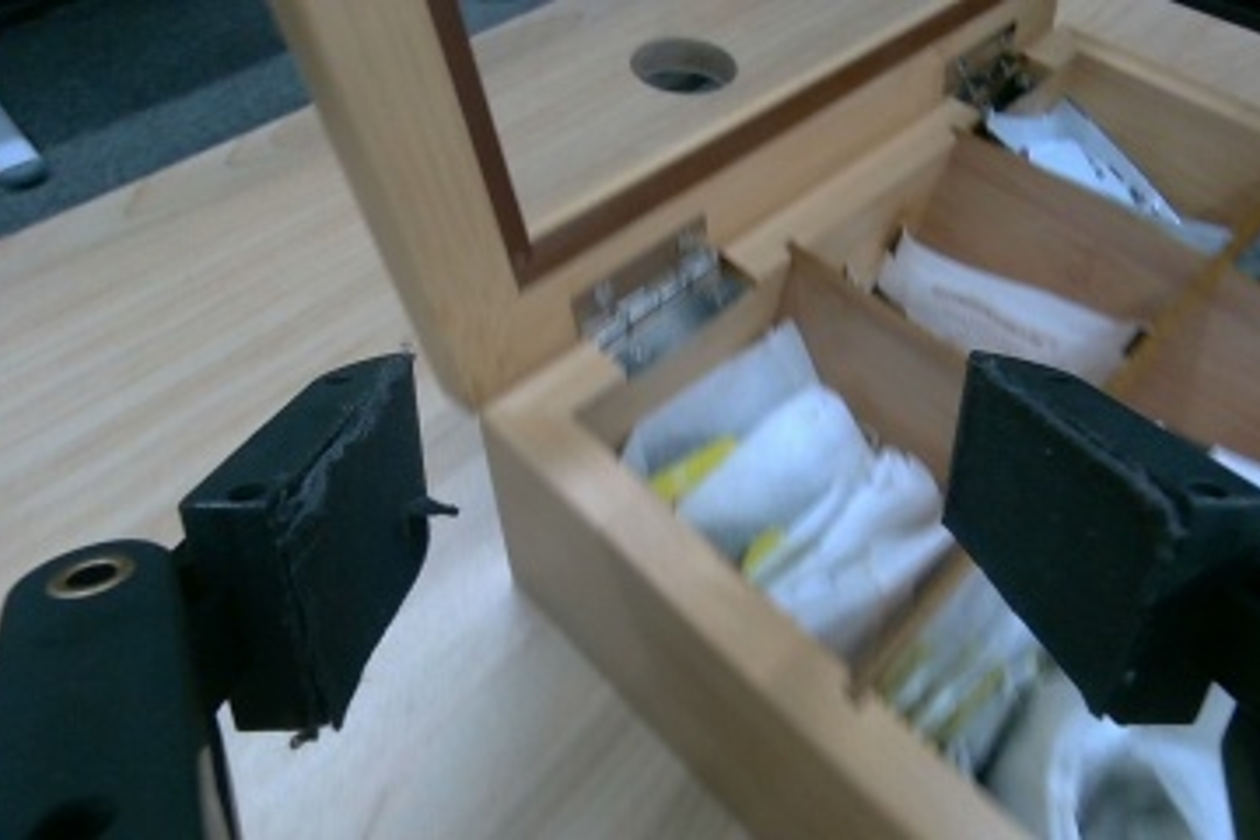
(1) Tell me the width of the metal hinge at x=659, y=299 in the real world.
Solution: around 1.9 cm
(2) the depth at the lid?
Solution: around 32.1 cm
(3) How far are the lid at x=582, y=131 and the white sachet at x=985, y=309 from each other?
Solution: around 19.1 cm
